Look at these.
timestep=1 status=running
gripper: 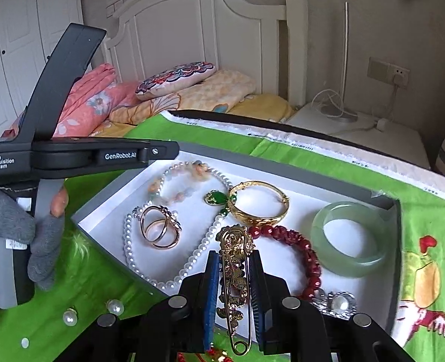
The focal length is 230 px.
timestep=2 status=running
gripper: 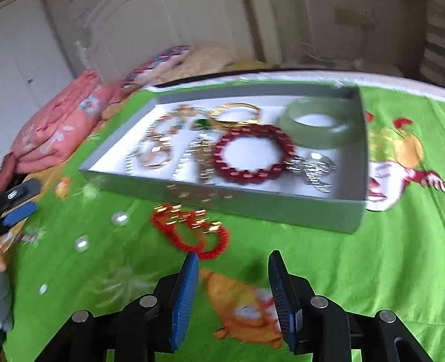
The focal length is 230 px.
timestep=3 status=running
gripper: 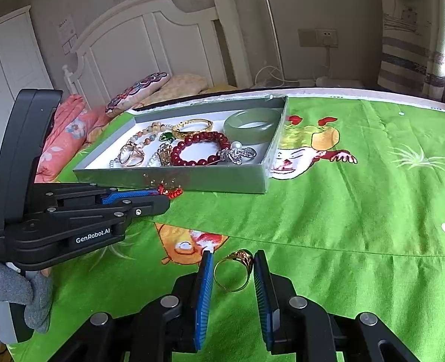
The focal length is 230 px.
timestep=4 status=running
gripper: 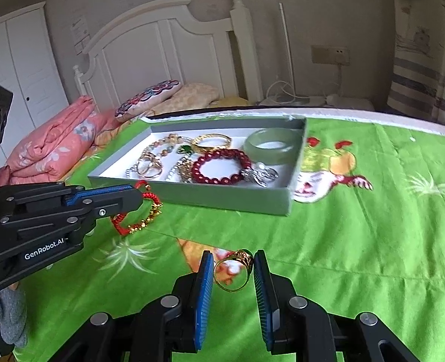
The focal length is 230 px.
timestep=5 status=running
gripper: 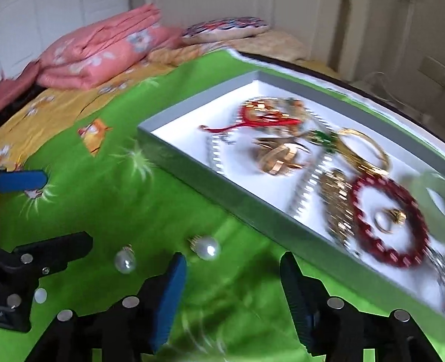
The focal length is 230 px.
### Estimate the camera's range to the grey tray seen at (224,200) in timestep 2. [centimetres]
approximately 15.5 cm

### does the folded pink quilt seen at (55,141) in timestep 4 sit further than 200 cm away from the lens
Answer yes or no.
no

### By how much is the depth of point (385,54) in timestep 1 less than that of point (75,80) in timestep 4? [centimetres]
97.9 cm

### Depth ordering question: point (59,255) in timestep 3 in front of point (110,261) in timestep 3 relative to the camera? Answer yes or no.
yes

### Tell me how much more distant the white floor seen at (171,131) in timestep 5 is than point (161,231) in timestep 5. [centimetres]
approximately 5.7 cm

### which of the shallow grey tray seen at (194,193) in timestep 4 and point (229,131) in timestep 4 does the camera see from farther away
point (229,131) in timestep 4

